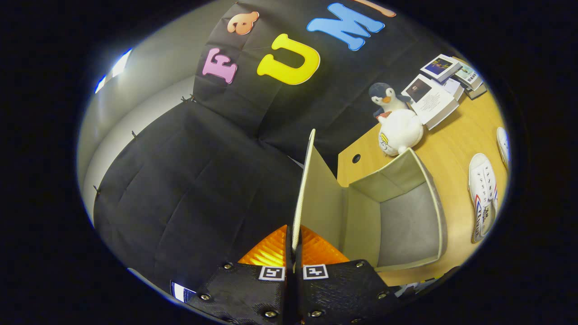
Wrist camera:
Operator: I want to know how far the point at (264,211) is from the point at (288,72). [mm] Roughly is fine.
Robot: Around 833 millimeters
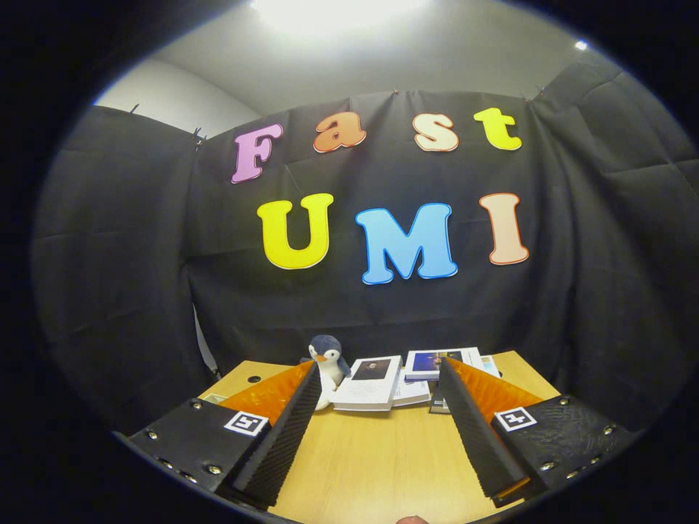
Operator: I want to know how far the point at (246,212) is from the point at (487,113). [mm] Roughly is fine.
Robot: Around 1172 millimeters
